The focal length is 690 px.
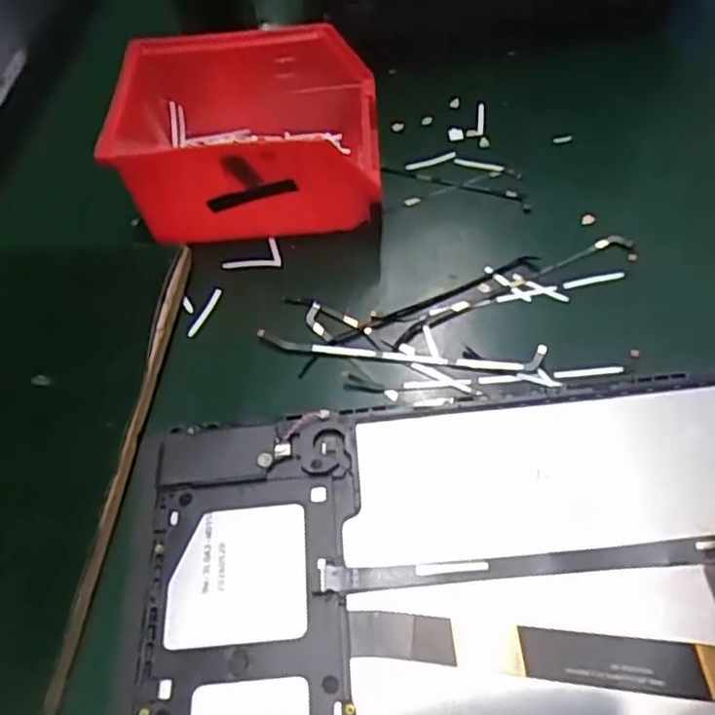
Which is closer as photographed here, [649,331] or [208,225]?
[649,331]

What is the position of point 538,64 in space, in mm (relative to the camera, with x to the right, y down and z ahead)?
(130, -210, 498)

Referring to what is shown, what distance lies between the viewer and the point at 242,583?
20.8 centimetres

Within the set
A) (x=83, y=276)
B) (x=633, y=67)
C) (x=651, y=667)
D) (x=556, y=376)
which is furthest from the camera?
(x=633, y=67)

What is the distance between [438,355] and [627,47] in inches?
12.25

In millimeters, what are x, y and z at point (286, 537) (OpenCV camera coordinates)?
(-22, 56, 216)

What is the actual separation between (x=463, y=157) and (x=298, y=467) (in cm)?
27.2

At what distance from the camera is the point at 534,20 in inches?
18.76

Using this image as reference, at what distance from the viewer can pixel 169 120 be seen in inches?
17.39

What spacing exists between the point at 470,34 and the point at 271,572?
41.3cm

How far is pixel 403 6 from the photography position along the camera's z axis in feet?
1.537

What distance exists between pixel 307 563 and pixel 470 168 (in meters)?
0.293

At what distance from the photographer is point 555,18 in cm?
47.5

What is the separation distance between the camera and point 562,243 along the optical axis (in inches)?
14.95

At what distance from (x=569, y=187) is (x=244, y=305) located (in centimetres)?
20.7

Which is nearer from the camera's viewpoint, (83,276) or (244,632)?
(244,632)

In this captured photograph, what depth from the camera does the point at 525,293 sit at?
0.364 m

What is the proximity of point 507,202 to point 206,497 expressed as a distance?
262 millimetres

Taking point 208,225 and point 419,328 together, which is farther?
point 208,225

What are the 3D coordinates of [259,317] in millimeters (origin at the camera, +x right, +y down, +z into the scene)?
(-52, -22, 371)

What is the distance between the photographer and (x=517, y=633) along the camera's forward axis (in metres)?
0.193

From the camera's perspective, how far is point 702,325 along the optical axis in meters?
0.353

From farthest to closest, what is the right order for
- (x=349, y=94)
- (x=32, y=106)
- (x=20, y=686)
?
(x=32, y=106) > (x=349, y=94) > (x=20, y=686)
